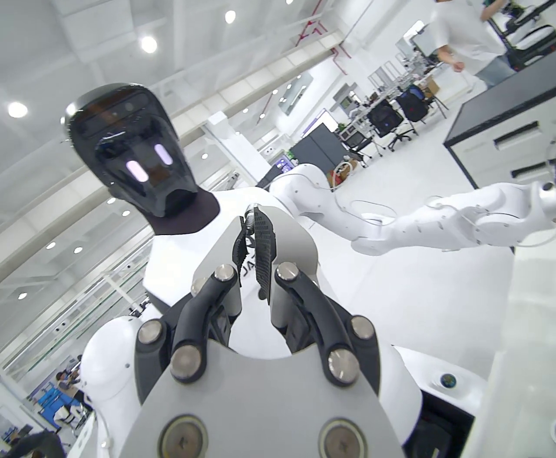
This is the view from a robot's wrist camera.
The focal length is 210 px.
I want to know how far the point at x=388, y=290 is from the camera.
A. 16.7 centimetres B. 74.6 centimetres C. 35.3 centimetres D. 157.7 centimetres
D
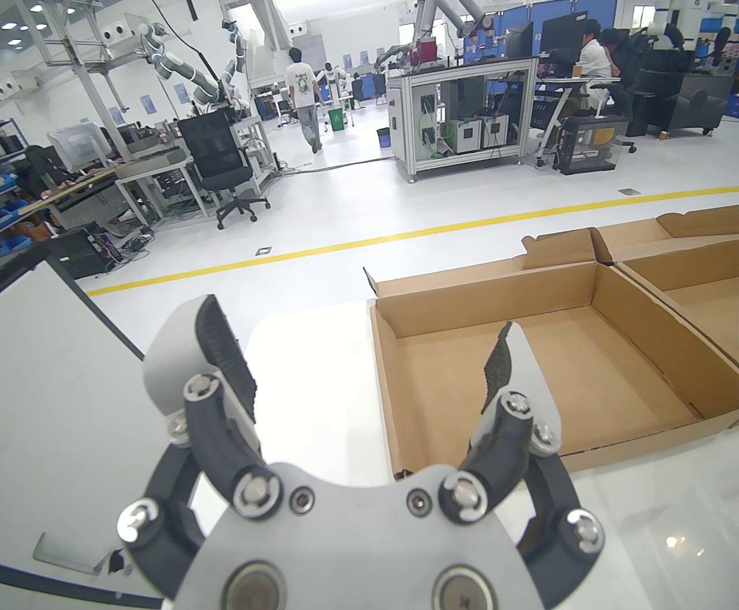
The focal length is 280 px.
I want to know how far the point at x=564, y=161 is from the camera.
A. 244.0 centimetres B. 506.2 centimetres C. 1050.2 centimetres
A
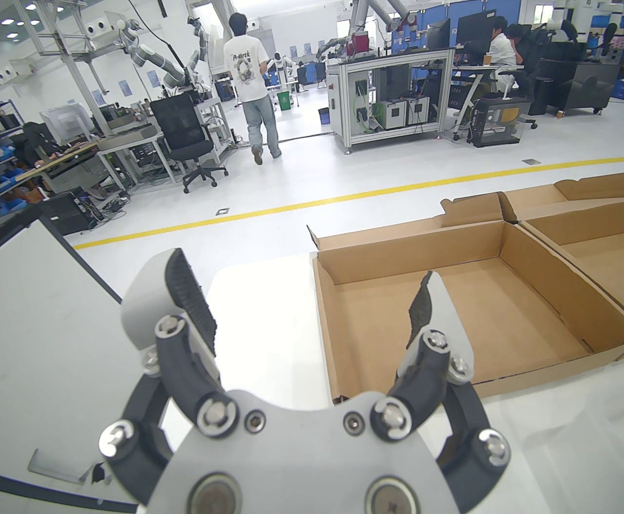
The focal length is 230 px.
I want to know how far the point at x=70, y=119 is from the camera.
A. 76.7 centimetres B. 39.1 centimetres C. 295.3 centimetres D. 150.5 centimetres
C
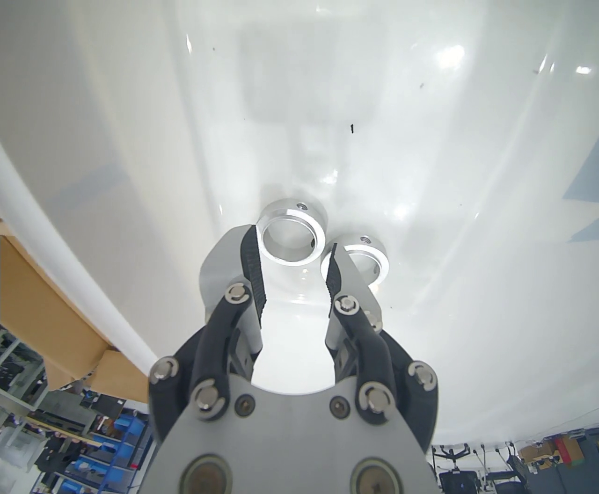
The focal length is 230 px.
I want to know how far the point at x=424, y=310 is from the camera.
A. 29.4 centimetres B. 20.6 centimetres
B
